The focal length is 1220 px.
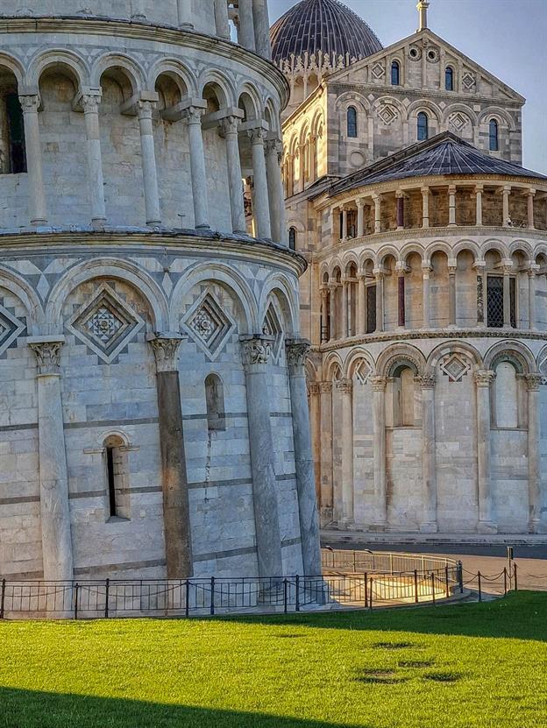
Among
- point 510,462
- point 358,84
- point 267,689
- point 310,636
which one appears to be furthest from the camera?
point 358,84

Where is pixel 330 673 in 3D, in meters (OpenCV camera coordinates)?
(0.79, 4.27, 16.81)

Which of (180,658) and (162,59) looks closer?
(180,658)

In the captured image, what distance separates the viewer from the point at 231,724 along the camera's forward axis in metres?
13.9

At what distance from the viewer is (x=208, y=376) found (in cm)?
2825

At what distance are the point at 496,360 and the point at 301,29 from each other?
3023 cm

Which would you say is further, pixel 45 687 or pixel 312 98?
pixel 312 98

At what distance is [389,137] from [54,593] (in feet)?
131

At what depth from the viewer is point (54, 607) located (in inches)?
985

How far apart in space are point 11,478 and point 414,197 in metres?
30.4

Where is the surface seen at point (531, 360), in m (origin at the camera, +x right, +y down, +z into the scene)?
(10.81, -0.15, 51.03)

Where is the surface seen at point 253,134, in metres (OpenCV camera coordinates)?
(-0.49, -5.73, 30.42)

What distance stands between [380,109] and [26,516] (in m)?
39.0

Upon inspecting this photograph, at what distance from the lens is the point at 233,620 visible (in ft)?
74.5

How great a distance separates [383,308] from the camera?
52500mm

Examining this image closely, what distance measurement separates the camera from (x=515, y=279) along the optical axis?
52.0 m

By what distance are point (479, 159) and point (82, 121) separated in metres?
27.9

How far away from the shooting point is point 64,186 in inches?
1090

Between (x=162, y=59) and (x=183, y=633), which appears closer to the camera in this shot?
(x=183, y=633)

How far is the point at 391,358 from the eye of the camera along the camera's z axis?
52.0m

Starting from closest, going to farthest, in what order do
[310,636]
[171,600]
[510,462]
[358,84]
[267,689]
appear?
[267,689], [310,636], [171,600], [510,462], [358,84]

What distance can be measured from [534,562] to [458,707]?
26573mm

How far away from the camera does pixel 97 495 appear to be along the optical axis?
26.2 meters
